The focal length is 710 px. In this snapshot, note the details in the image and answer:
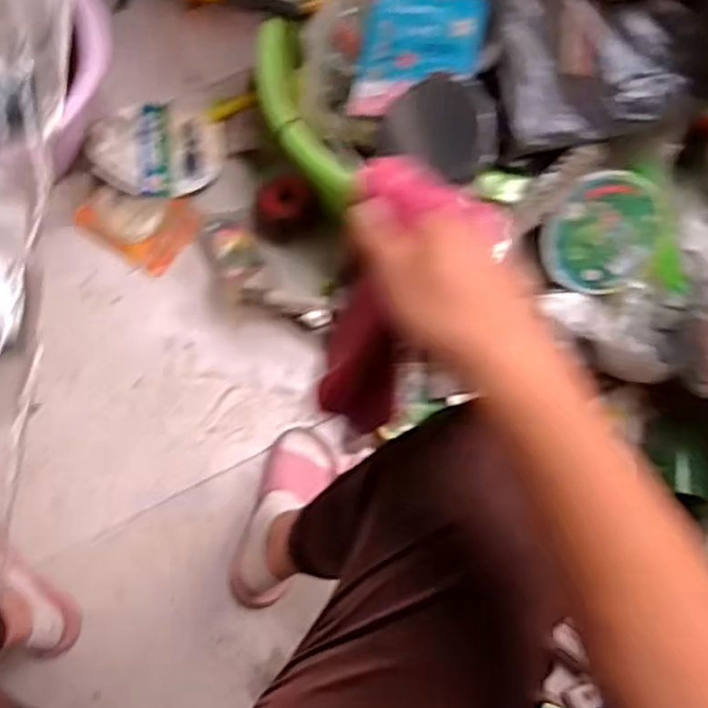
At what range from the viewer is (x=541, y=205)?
920 millimetres

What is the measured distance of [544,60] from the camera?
0.883m

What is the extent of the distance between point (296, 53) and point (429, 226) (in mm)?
668

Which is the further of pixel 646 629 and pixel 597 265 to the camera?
pixel 597 265

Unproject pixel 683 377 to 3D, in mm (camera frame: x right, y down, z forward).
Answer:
(390, 38, 956)

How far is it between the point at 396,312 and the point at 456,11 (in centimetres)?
67.2

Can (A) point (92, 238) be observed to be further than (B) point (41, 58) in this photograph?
Yes

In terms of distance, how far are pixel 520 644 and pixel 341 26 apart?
79.8 cm

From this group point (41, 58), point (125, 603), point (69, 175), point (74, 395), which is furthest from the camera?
point (69, 175)

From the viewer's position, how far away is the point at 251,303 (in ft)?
3.483

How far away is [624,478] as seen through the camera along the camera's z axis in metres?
0.360

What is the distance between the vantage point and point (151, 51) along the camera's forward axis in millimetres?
1270

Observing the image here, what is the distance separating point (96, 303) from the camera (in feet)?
3.399

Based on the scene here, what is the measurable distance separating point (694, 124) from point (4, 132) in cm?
81.4

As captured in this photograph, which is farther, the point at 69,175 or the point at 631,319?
the point at 69,175

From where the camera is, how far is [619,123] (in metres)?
0.883

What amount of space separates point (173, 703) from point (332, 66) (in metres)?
0.854

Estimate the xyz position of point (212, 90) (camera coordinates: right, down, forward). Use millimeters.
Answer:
(-239, -415, 1187)

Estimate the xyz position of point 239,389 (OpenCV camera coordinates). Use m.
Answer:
(-0.172, 0.055, 1.018)

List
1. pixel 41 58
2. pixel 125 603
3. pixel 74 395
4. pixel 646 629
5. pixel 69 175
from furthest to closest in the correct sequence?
1. pixel 69 175
2. pixel 74 395
3. pixel 125 603
4. pixel 41 58
5. pixel 646 629

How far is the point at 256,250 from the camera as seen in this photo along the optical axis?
3.522ft

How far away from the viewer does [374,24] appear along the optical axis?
3.220ft

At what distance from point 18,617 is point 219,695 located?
278 millimetres
